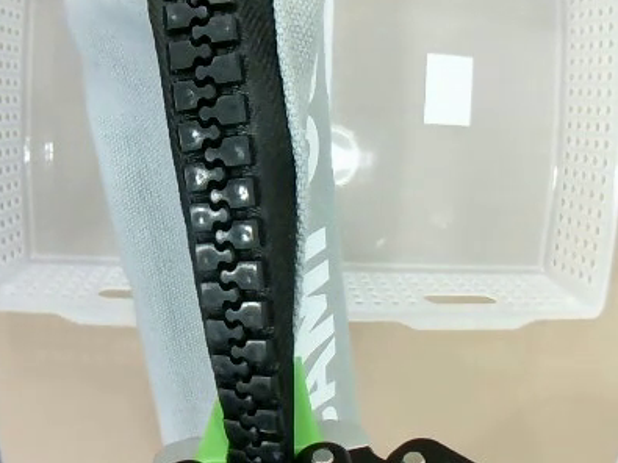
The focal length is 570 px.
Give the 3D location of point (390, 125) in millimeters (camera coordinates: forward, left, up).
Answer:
(397, -59, 75)

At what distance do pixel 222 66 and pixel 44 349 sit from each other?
1.261 ft

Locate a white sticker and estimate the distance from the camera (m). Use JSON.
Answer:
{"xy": [448, 89], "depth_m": 0.396}

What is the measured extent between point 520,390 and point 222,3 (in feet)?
1.472

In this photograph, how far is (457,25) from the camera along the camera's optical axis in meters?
0.386

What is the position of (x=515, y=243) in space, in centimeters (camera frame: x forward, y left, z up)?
(42.5, -16.2, -0.9)

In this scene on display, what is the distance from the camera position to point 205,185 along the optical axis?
99mm

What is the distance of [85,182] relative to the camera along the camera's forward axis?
38.0 cm

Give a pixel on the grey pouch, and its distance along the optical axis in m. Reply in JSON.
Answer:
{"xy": [202, 213], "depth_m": 0.101}

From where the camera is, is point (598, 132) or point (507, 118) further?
point (507, 118)

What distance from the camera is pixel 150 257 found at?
0.443 feet

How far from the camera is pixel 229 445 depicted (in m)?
0.114

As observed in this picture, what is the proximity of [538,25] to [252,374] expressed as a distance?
0.386 metres

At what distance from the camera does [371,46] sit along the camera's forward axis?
383 millimetres

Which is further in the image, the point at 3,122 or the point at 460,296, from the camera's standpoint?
the point at 460,296

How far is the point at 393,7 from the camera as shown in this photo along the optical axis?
1.243 ft

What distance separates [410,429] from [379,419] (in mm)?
30

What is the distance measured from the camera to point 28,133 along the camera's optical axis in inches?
14.44

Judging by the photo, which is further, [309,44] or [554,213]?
[554,213]
